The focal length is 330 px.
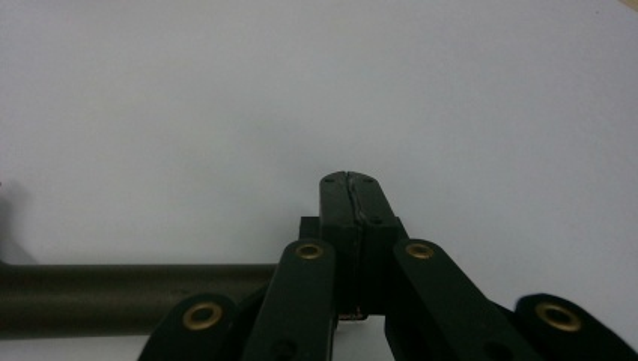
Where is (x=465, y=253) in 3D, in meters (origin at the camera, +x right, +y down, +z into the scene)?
(0.056, 0.028, 0.124)

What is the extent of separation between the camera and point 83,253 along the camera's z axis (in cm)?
10.2

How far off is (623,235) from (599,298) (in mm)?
35

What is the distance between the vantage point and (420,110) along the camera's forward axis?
0.493 feet

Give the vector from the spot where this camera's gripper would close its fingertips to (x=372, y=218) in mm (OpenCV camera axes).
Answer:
(4, 2, -37)

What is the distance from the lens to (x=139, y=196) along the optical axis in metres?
0.112

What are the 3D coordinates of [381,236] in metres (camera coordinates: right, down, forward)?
(0.014, 0.013, 0.074)

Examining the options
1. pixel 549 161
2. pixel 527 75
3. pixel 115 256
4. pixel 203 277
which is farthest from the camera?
pixel 527 75

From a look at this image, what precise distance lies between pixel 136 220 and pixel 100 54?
7.6 centimetres

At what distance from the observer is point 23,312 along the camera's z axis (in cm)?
8.6

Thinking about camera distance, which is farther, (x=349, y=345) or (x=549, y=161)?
(x=549, y=161)

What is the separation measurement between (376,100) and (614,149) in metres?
0.124

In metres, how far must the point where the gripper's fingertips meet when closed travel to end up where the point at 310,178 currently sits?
0.020

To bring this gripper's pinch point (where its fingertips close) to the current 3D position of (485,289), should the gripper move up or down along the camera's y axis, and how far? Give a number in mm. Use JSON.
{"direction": "down", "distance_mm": 34}

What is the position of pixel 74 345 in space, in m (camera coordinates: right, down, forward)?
(-0.069, 0.047, 0.092)

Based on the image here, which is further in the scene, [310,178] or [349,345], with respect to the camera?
[310,178]

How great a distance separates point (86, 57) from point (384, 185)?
13.2cm

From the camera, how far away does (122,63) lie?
0.134m

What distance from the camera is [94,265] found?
0.092 m

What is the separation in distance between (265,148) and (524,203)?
11.1cm

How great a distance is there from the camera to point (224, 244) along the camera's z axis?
11.1cm

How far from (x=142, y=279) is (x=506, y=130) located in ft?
0.523

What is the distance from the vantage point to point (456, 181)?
137 mm

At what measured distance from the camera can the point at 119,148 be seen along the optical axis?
118 mm

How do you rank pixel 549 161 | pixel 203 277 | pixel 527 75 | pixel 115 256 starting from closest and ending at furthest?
pixel 203 277 → pixel 115 256 → pixel 549 161 → pixel 527 75

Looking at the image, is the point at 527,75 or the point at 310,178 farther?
the point at 527,75

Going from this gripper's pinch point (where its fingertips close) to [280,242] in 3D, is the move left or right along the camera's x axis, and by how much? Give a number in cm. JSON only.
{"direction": "left", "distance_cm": 2.2}
